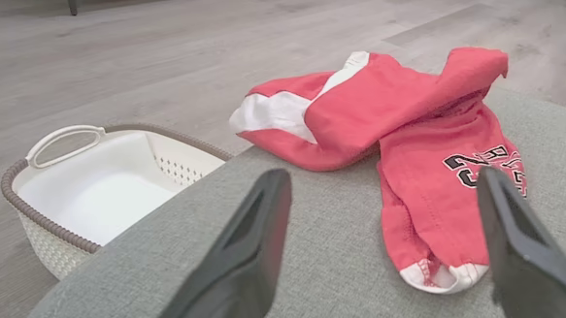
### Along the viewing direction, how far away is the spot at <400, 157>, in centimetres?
Approx. 31.2 cm

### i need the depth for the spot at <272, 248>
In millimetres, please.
Approx. 91 mm

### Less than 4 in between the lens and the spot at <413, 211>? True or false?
False

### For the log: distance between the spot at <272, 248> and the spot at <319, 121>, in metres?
Approx. 0.244 m

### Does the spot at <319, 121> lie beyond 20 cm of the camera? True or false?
True

